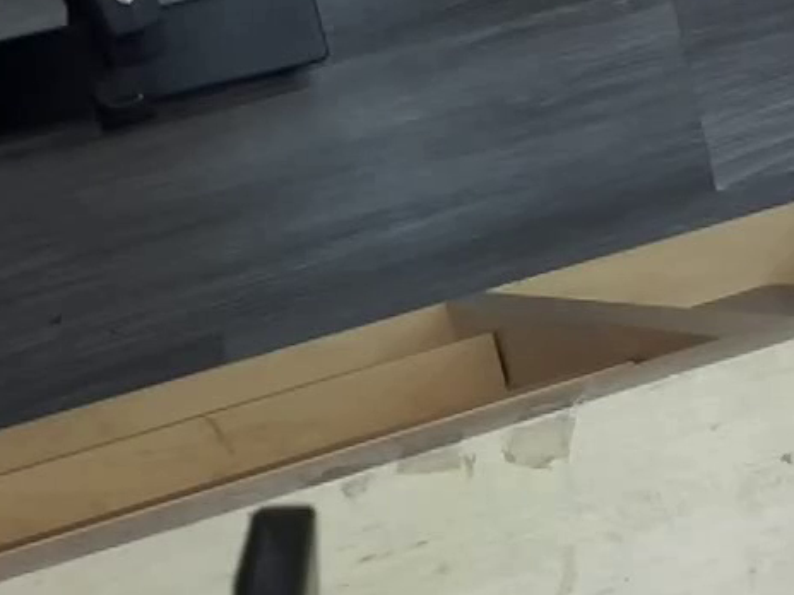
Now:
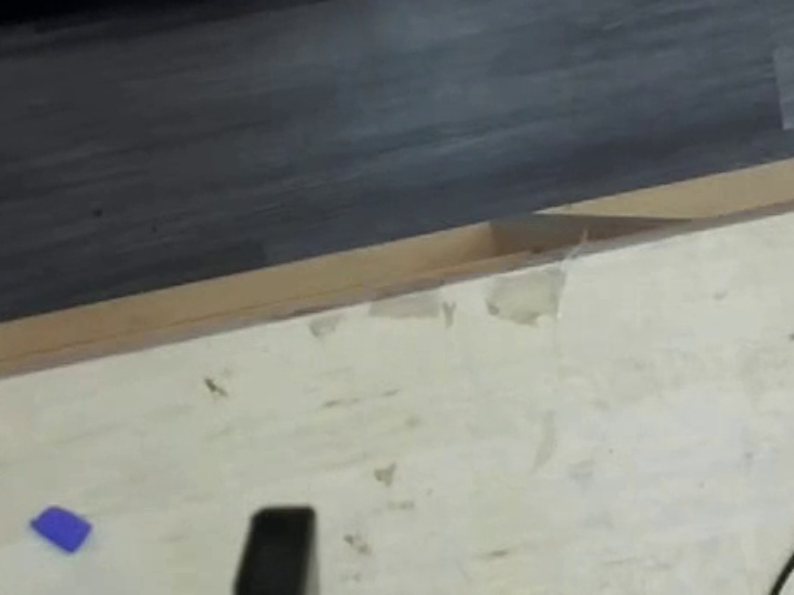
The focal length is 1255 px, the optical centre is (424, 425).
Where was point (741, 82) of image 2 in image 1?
[673, 149]
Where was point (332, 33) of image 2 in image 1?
[276, 129]
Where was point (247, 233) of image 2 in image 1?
[206, 328]
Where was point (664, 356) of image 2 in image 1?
[669, 486]
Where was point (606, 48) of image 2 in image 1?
[541, 126]
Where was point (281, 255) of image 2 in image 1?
[241, 347]
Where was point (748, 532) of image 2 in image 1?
out of view
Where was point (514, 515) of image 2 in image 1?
out of view
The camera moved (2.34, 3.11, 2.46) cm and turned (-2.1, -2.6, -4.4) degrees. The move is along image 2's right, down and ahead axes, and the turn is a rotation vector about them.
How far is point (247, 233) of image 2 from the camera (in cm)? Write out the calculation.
Same point in image 1: (206, 328)
Lens distortion: small
Without the rotation = (206, 328) rotated by (2.1, 2.6, 4.4) degrees = (273, 268)
Parallax in y = 268 − 233 = 35 px
Pixels from centre = 268 − 425 = -157 px
Depth = (focal length × move down − pixels from centre × move ahead) ÷ parallax = (1255 × 3.11 − (-157) × 2.46) ÷ 35 = (3903.05 − (-386.22)) ÷ 35 = 4289.27 ÷ 35 = 122.6 cm
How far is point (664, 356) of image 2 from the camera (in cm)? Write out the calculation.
Same point in image 1: (669, 486)
Lens distortion: small
Without the rotation = (669, 486) rotated by (2.1, 2.6, 4.4) degrees = (725, 461)
Parallax in y = 461 − 356 = 105 px
Pixels from centre = 461 − 425 = 36 px
Depth = (focal length × move down − pixels from centre × move ahead) ÷ parallax = (1255 × 3.11 − 36 × 2.46) ÷ 105 = (3903.05 − 88.56) ÷ 105 = 3814.49 ÷ 105 = 36.3 cm
